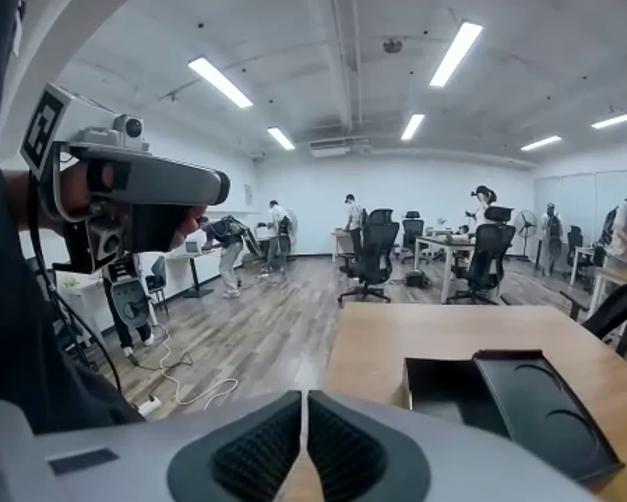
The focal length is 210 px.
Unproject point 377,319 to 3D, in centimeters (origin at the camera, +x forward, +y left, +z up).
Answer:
(58.9, -19.2, -19.8)

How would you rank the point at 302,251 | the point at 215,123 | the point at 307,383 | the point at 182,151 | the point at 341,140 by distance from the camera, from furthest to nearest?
the point at 302,251, the point at 341,140, the point at 215,123, the point at 182,151, the point at 307,383

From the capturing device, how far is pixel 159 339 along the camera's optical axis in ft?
6.162

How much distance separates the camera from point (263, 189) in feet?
19.540

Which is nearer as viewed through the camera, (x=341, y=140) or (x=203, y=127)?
(x=203, y=127)

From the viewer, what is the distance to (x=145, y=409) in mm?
904

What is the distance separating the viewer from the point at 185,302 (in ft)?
9.700

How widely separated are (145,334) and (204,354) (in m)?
0.826

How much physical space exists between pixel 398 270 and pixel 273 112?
411.0 centimetres

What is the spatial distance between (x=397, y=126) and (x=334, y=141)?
5.108 feet

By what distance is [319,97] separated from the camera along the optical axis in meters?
3.704

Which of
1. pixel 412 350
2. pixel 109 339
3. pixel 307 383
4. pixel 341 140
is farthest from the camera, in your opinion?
pixel 341 140

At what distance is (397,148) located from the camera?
507.2 centimetres

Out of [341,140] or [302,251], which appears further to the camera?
[302,251]

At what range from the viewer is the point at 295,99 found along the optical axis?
371.2cm

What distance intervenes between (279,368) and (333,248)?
4473 millimetres

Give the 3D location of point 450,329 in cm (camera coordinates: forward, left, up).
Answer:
(49.6, -37.6, -20.0)

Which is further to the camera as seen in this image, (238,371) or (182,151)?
(182,151)

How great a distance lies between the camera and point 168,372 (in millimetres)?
1346

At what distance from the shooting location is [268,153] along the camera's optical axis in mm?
5817

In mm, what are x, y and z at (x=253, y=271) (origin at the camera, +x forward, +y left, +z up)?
(4632, 1352, -455)

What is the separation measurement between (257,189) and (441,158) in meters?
5.039

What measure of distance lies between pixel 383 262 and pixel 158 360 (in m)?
2.568
